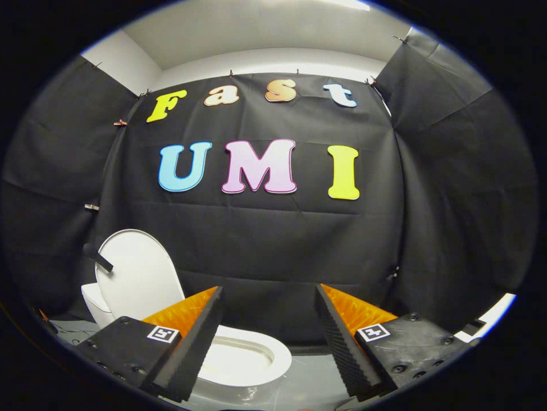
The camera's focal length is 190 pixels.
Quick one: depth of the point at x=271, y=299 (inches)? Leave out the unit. 30.9
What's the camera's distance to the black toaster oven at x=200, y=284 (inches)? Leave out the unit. not in frame
